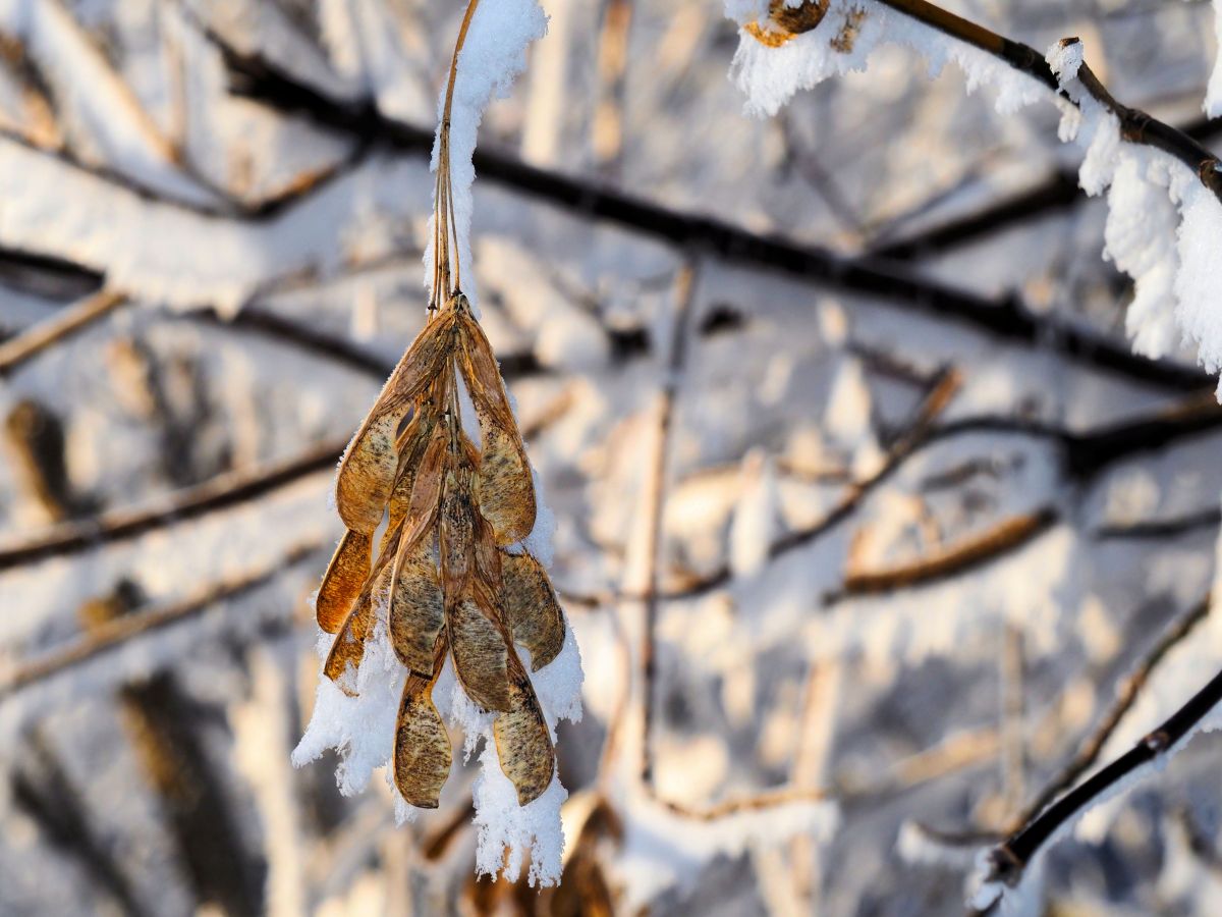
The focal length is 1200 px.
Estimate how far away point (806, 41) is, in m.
0.198
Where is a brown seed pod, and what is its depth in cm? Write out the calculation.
Location: (496, 439)
Opposite edges: (464, 298), (518, 539)
Size in pixels = sqrt((518 - 464)^2 + (539 - 298)^2) = 247 px
Physical size: about 3.6 cm
Depth = focal length * physical size / size in pixels = 1200 * 3.6 / 247 = 17.5 cm
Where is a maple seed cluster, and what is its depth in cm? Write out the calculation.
Location: (445, 556)
Opposite edges: (430, 314), (434, 806)
Size in pixels = sqrt((434 - 430)^2 + (806 - 314)^2) = 492 px
Physical size: about 7.2 cm
Depth = focal length * physical size / size in pixels = 1200 * 7.2 / 492 = 17.6 cm
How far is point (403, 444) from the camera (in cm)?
18.0
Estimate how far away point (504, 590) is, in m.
0.179
